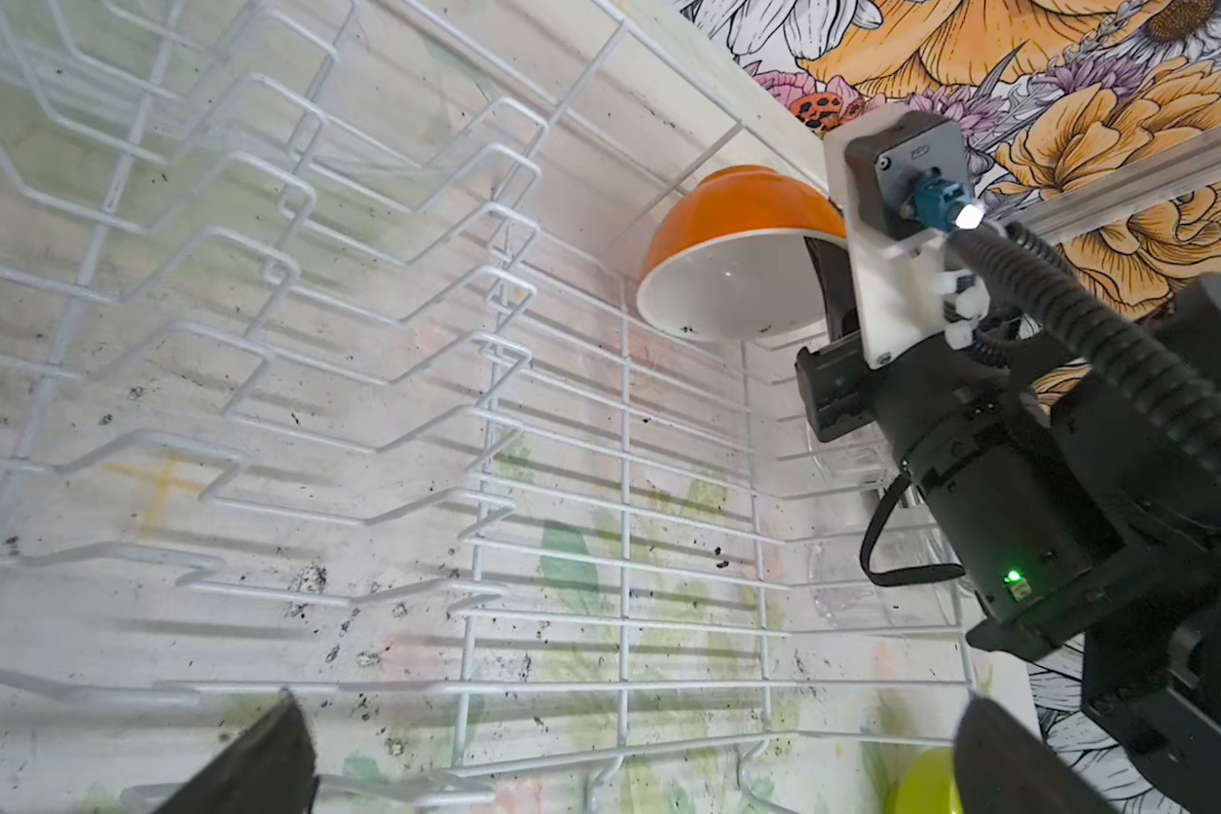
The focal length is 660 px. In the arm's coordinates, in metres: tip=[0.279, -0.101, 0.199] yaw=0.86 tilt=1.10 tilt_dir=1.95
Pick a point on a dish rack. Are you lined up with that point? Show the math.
Dish rack: pixel (209, 141)
Spot straight below the gripper: (247, 726)
Error right in the image ≈ -0.060 m
Error up in the image ≈ 0.198 m
Image right, in the arm's axes = (cos(yaw), sin(yaw)) = (cos(0.86), sin(0.86)) = (0.652, 0.758)
Image up, in the arm's axes = (-sin(yaw), cos(yaw)) = (-0.758, 0.652)
Move = error right × image right + error up × image up = -0.060 × (0.652, 0.758) + 0.198 × (-0.758, 0.652) = (-0.189, 0.084) m
Goal = tip + move = (0.279, -0.101) + (-0.189, 0.084) = (0.090, -0.017) m
Distance to move = √((-0.189)² + 0.084²) = 0.207 m
Lined up (within 0.02 m)? 0.207 ≥ 0.02, so no
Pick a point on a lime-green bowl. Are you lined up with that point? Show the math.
Lime-green bowl: pixel (924, 802)
Spot straight below the gripper: (247, 726)
Error right in the image ≈ 0.394 m
Error up in the image ≈ -0.047 m
Image right, in the arm's axes = (cos(yaw), sin(yaw)) = (cos(0.86), sin(0.86)) = (0.652, 0.758)
Image up, in the arm's axes = (-sin(yaw), cos(yaw)) = (-0.758, 0.652)
Move = error right × image right + error up × image up = 0.394 × (0.652, 0.758) + (-0.047) × (-0.758, 0.652) = (0.293, 0.268) m
Goal = tip + move = (0.279, -0.101) + (0.293, 0.268) = (0.572, 0.167) m
Distance to move = √(0.293² + 0.268²) = 0.397 m
Lined up (within 0.02 m)? 0.397 ≥ 0.02, so no
